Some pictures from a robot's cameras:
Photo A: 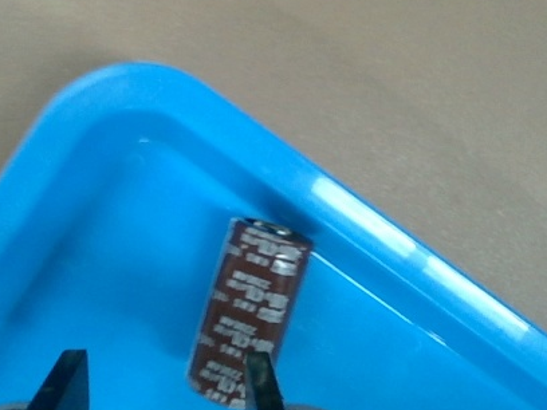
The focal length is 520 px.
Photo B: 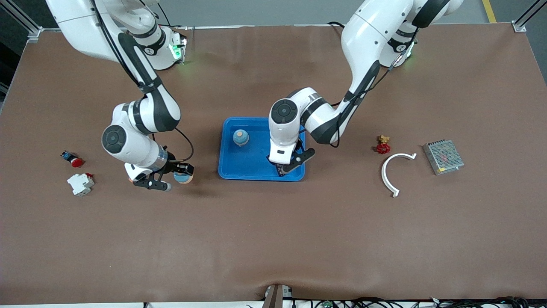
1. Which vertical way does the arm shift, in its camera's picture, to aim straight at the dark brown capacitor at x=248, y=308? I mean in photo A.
up
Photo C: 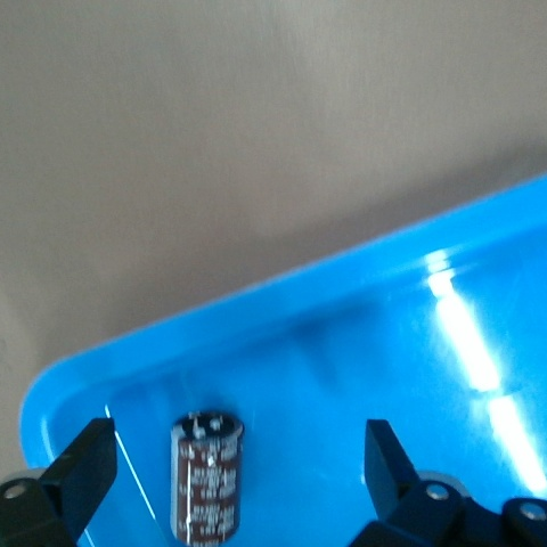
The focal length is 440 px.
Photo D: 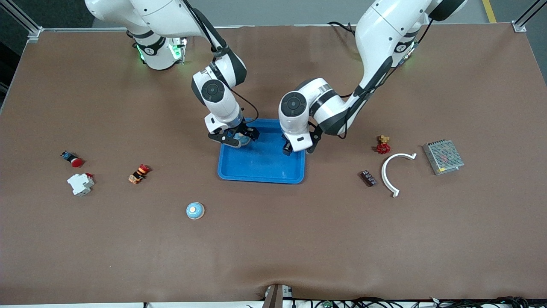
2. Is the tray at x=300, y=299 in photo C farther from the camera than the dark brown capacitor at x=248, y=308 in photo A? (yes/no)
No
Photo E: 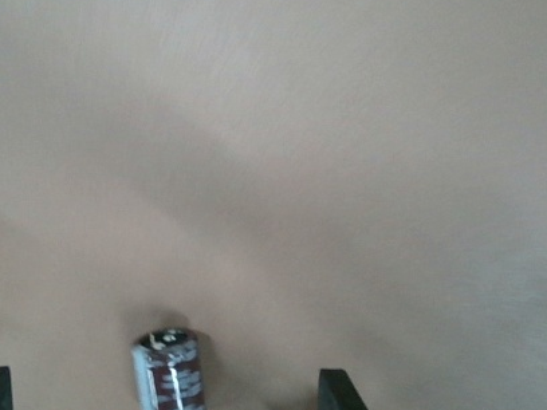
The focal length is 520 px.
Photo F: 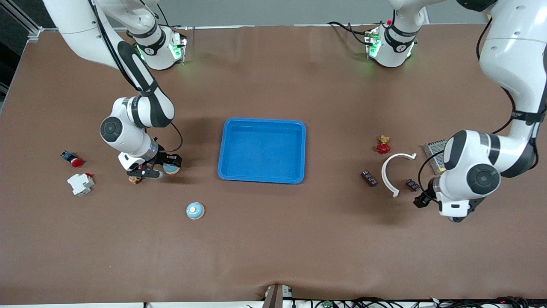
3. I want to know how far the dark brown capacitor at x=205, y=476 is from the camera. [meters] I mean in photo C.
0.176
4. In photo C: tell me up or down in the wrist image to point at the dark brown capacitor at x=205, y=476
down
